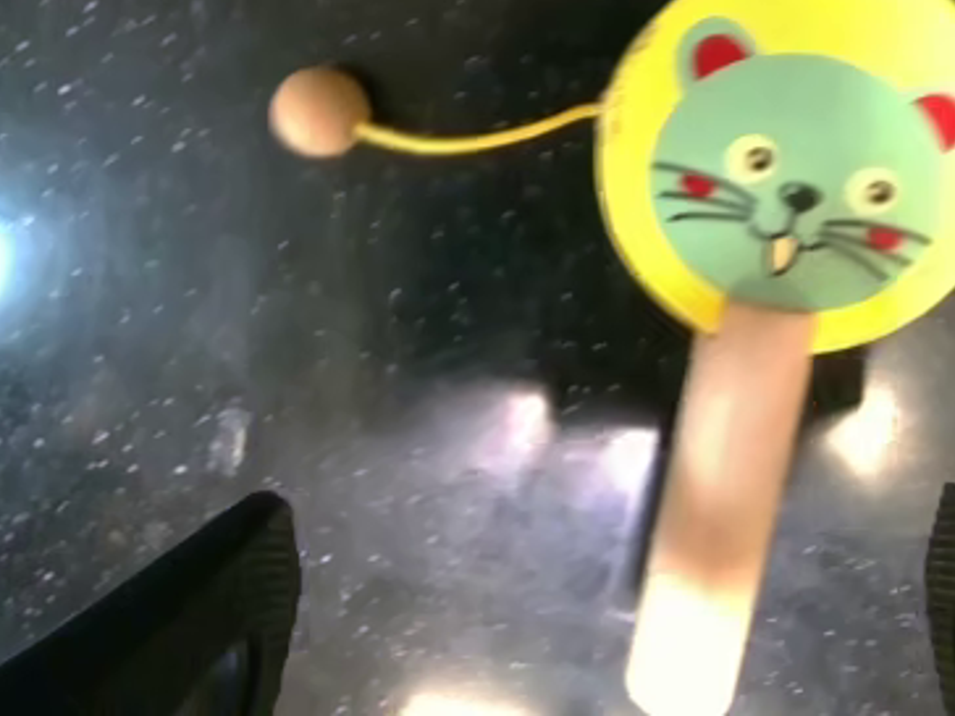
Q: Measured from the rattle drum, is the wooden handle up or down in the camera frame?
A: down
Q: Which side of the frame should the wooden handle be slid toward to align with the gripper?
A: left
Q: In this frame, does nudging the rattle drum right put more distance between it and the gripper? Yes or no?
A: yes
